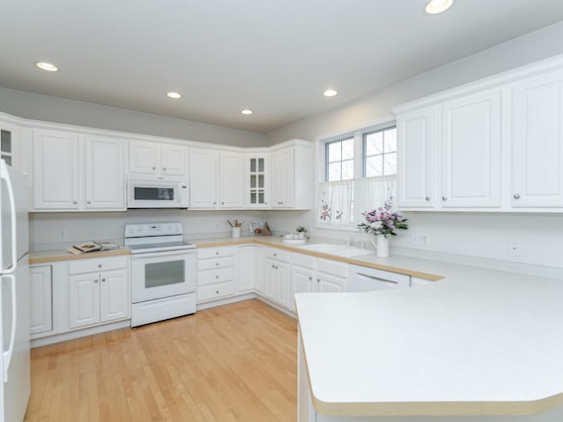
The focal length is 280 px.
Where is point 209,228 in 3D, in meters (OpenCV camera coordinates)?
(-1.15, 0.28, 4.38)

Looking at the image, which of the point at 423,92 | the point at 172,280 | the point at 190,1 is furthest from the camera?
the point at 172,280

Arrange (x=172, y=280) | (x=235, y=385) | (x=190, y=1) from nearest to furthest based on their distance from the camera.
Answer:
1. (x=190, y=1)
2. (x=235, y=385)
3. (x=172, y=280)

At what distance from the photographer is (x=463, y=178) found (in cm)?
217

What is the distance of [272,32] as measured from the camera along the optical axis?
2046mm

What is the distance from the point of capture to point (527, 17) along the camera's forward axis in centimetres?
192

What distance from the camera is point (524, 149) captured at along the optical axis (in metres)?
1.87

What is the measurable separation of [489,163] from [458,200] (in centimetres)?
33

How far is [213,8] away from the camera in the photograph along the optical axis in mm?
1791

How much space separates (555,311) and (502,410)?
0.96 m

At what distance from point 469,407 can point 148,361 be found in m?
2.61

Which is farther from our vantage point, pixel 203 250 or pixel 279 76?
pixel 203 250

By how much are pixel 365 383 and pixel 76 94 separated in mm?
3991

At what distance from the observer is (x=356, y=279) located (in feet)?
8.55

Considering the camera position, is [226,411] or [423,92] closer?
[226,411]

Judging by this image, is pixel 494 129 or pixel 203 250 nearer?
pixel 494 129

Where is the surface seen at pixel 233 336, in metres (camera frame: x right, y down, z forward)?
(-0.53, 1.36, 2.99)

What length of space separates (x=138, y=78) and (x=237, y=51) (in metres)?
1.19

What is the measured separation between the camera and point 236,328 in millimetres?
3184

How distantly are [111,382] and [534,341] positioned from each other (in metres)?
2.70

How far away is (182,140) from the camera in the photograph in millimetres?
3894

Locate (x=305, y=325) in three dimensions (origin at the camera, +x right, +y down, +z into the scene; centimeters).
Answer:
(9, 45, 108)

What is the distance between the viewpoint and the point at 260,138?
5046 millimetres
